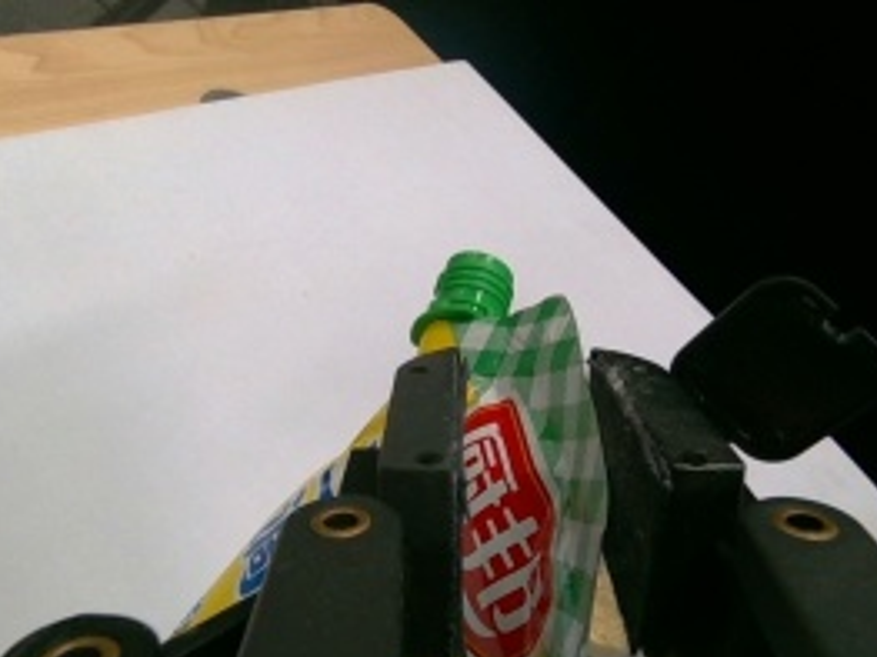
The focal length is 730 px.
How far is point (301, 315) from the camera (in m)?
0.36
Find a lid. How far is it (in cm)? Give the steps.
Position in the image: (785, 365)
Edges: (723, 310), (839, 425)
Apparent size = sqrt((839 - 723)**2 + (425 - 310)**2) = 163 px
Real size ~ 7.3 cm
Depth = focal length * real size / apparent size = 730 * 7.3 / 163 = 32.7 cm
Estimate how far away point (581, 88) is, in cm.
88.1
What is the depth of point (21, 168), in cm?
32.0
